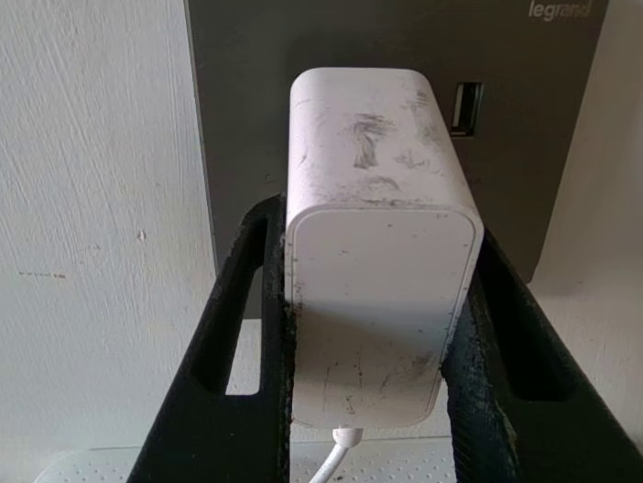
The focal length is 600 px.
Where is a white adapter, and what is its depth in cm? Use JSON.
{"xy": [384, 227], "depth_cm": 8.9}
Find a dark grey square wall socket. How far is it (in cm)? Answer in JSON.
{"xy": [489, 32], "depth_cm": 12.5}
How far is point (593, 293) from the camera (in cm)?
17.7
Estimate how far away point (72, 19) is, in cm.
13.3
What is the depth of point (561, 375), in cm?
8.2
